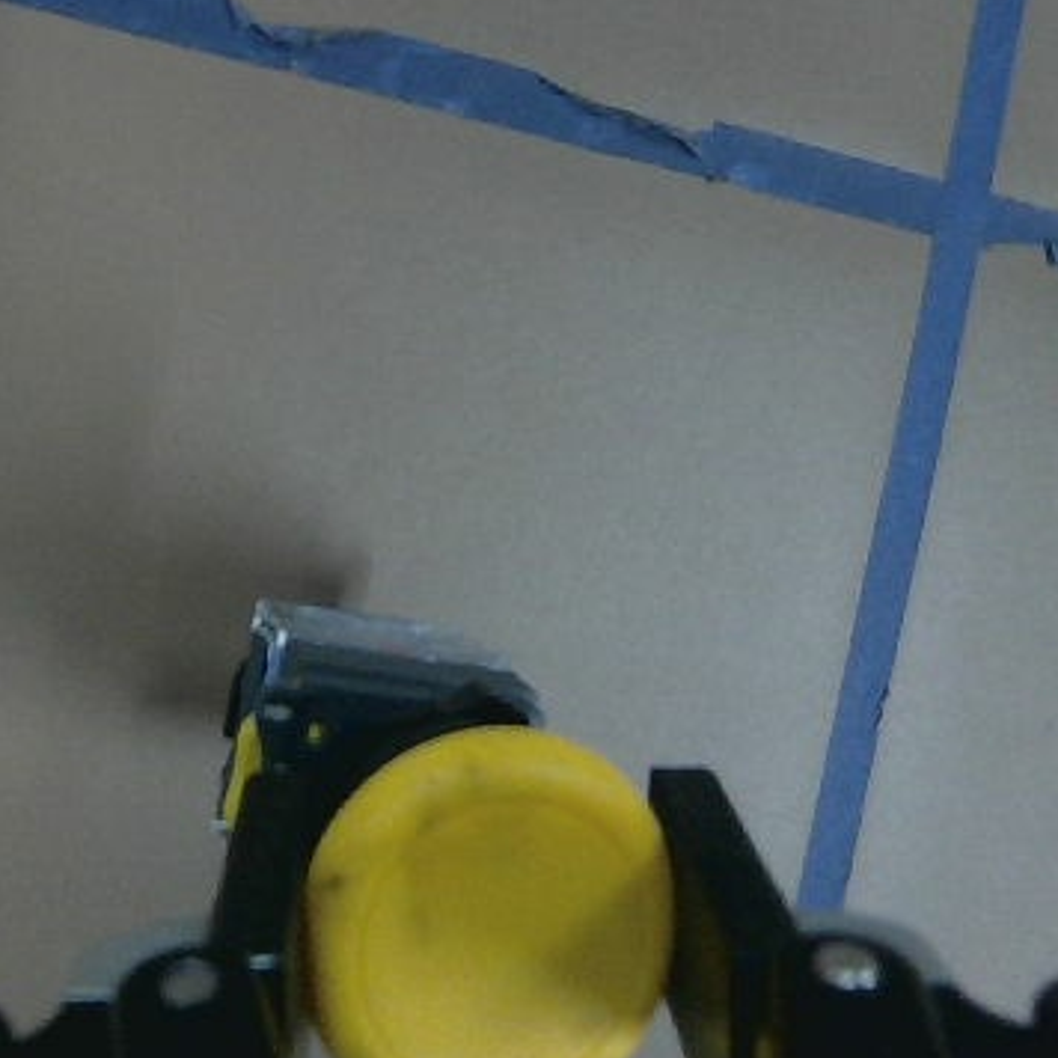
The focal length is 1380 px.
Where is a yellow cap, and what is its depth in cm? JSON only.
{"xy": [491, 884], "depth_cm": 13.5}
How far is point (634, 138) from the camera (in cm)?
22.7
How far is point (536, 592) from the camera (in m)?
0.228
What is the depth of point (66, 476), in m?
0.206
